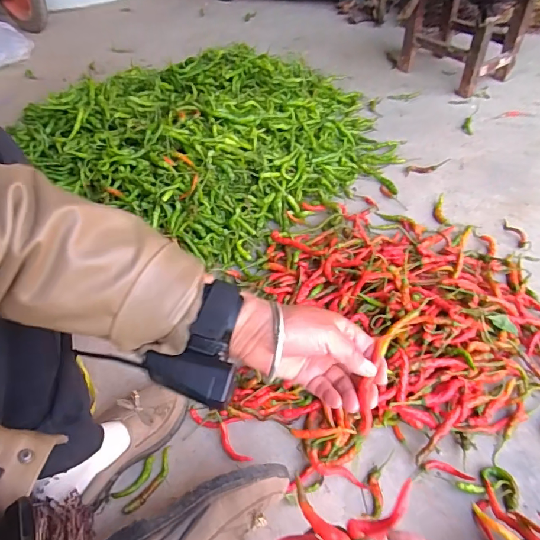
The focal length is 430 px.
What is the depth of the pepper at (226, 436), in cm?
58.7
